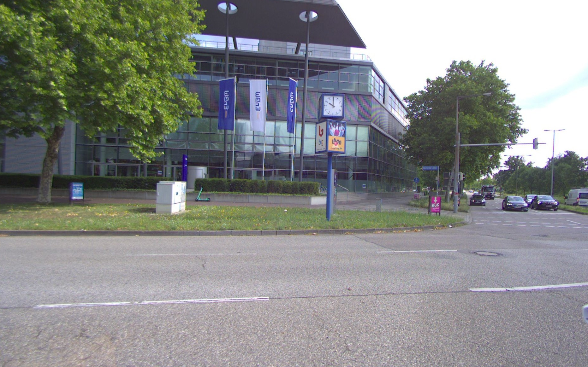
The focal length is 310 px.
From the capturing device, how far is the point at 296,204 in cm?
2574

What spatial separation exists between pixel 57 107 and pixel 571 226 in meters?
29.9

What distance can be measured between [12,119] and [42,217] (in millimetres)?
4234

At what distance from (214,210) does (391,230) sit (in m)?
11.6

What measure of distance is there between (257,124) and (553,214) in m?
33.9

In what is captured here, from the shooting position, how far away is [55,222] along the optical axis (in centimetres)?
1263

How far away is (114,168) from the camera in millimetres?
36602

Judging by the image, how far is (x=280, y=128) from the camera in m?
39.2

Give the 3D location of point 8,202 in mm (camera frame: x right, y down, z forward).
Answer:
(-18429, 1157, 20203)

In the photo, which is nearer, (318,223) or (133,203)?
(318,223)

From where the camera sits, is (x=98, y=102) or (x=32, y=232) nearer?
(x=32, y=232)

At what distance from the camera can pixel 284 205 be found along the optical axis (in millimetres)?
25646

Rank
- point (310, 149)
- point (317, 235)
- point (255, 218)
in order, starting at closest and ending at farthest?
point (317, 235)
point (255, 218)
point (310, 149)

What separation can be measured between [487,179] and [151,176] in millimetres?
59862

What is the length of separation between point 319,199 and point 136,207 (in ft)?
46.1

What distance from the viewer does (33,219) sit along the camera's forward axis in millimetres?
13340

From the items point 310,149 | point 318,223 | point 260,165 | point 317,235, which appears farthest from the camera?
point 260,165

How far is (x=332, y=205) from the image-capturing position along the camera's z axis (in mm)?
28282

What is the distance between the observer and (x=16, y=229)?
35.1ft

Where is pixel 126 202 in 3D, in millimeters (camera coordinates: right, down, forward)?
(-12987, 1400, 24125)

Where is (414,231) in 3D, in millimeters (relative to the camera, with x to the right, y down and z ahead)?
(5370, 2071, 13779)

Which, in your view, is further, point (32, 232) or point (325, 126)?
point (325, 126)

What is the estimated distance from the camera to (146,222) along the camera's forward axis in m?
12.7
